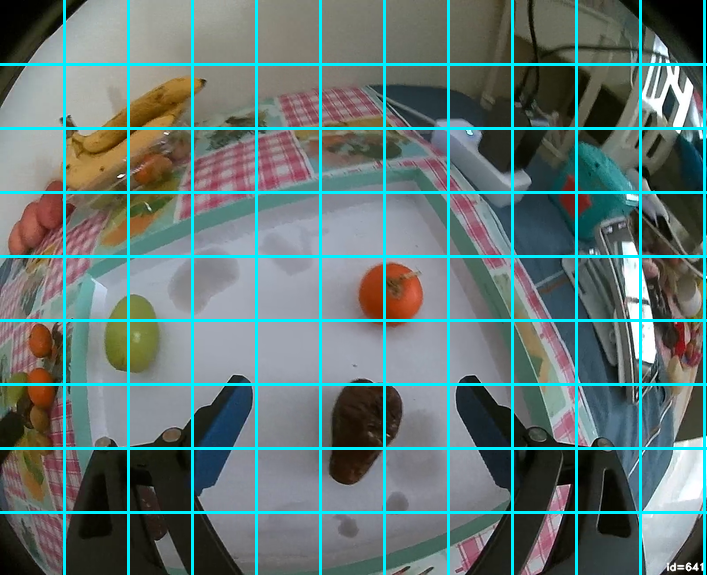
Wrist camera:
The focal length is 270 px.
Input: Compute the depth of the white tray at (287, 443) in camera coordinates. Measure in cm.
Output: ~13.3 cm
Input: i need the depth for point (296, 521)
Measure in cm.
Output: ~11.4 cm
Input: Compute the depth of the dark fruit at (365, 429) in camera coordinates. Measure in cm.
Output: ~11.1 cm
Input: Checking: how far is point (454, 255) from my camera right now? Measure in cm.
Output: ~17.3 cm
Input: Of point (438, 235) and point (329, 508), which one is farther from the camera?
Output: Point (438, 235)
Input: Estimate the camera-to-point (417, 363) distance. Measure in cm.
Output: ~15.3 cm
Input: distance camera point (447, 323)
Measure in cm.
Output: ~16.3 cm
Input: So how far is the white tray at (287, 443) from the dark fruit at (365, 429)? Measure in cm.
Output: ~5.1 cm
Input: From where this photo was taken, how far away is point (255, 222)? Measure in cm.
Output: ~18.4 cm
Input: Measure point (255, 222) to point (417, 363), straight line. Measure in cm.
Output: ~14.7 cm
